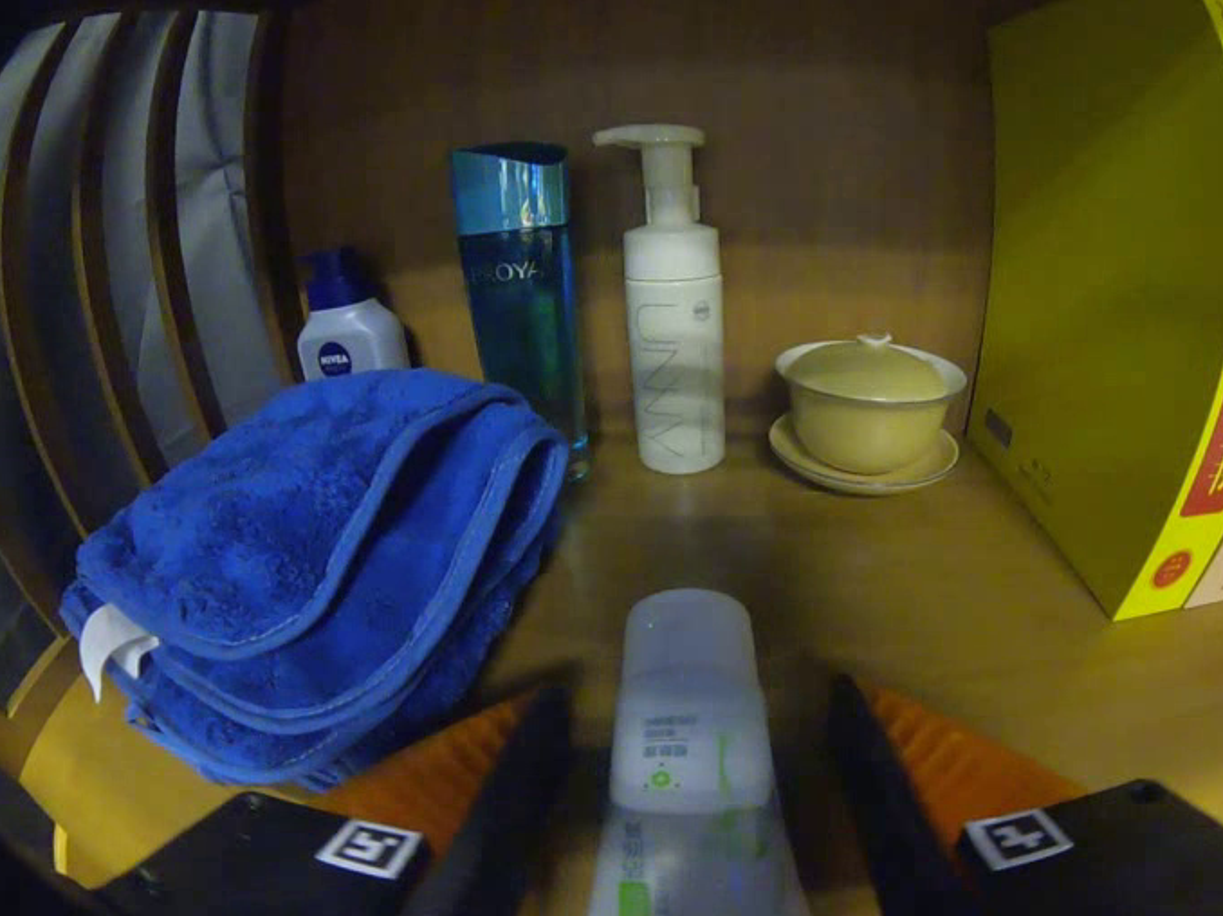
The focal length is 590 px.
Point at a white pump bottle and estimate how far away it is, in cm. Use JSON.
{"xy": [673, 311], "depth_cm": 24.9}
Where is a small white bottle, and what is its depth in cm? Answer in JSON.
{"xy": [352, 332], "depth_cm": 26.6}
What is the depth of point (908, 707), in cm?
12.0
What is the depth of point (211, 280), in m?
0.220
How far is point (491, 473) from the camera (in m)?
0.166
